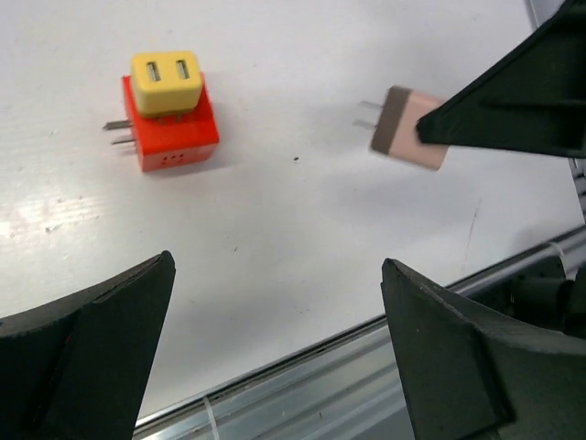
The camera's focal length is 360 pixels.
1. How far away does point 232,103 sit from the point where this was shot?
about 345 mm
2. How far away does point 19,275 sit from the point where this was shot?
about 264 mm
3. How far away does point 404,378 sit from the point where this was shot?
about 119 mm
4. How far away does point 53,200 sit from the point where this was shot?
about 278 mm
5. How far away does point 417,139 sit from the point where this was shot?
about 208 mm
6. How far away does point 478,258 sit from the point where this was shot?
about 452 mm
